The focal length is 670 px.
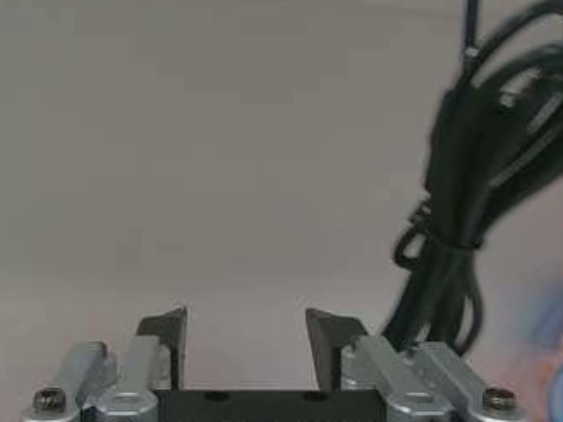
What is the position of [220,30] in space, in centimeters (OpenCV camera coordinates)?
(-4.1, -12.0, 43.7)

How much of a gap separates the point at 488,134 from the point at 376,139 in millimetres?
305

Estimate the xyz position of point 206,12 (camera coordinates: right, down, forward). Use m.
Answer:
(-0.049, -0.130, 0.433)

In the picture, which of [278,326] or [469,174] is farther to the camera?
[278,326]

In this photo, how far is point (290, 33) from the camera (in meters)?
0.45

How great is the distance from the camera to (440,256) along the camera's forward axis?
0.19 m

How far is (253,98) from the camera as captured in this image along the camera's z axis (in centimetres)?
45.1

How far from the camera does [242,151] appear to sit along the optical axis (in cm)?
45.7

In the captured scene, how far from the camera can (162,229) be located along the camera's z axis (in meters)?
0.46

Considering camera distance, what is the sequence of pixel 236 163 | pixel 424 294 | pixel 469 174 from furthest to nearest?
1. pixel 236 163
2. pixel 424 294
3. pixel 469 174

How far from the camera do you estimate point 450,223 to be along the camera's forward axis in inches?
7.32

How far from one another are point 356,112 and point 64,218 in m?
0.21

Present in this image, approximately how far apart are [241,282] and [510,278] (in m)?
0.20

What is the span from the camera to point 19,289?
17.38 inches

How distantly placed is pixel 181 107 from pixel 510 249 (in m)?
0.26

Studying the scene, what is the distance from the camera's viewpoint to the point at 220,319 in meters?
0.47

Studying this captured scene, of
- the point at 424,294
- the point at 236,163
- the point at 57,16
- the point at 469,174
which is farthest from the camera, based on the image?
the point at 236,163

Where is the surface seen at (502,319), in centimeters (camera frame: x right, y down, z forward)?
(16.1, 8.0, 51.7)

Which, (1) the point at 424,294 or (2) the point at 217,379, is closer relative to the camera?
(1) the point at 424,294

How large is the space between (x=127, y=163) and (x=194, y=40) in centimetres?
9.3

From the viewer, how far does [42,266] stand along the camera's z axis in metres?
0.44

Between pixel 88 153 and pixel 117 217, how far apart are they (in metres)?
0.05
